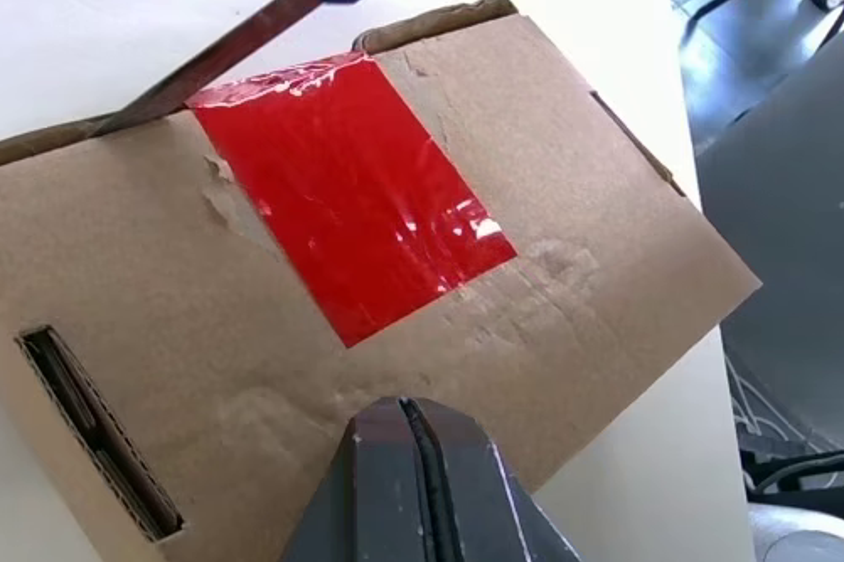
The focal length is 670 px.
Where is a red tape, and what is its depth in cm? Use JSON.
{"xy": [369, 211], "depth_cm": 11.6}
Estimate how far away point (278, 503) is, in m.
0.094
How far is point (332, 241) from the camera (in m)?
0.111
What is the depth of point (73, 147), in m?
0.107
